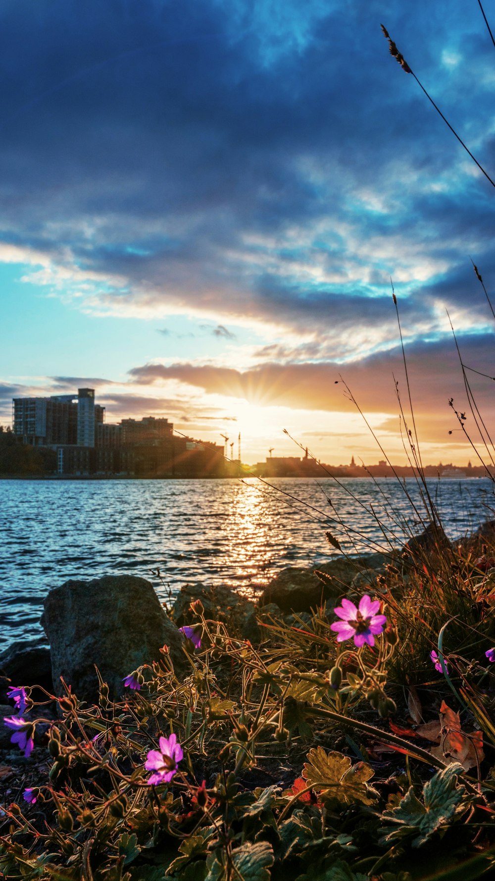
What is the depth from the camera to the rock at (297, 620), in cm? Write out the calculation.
Opposite edges: (284, 622), (312, 617)
Actual size across the view ≈ 31.8 cm
Apparent size = √((312 - 284)² + (622 - 617)²) = 28 px
Focal length ≈ 490 px
Depth = focal length × actual size / apparent size = 490 × 31.8 / 28 = 556.5 cm
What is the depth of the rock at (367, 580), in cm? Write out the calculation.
Opposite edges: (352, 580), (384, 569)
Actual size across the view ≈ 24.6 cm
Apparent size = √((384 - 352)² + (580 - 569)²) = 34 px
Depth = focal length × actual size / apparent size = 490 × 24.6 / 34 = 354.5 cm
